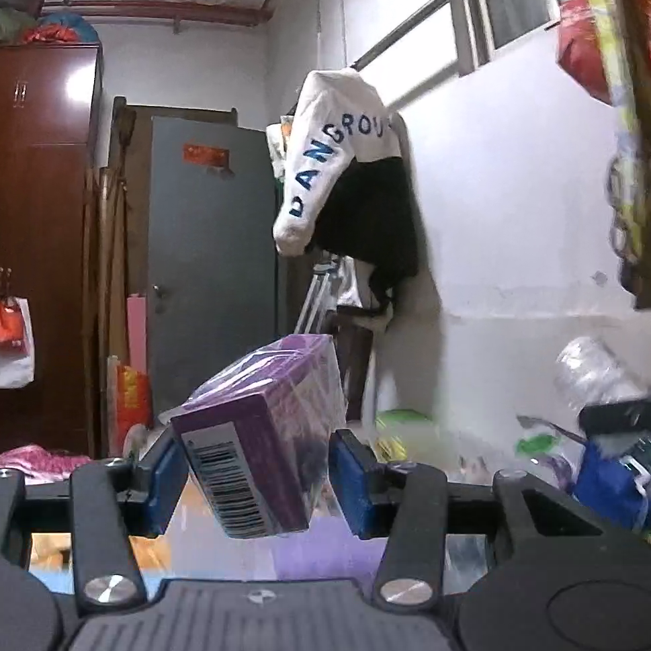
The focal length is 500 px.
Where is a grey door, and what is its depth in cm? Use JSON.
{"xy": [213, 267], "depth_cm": 280.2}
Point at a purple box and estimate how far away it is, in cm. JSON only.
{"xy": [261, 442], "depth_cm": 13.4}
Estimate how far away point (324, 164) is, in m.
1.300
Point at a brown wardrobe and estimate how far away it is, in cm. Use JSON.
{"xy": [15, 253], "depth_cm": 220.8}
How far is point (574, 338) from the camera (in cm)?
90.4
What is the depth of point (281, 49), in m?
2.697
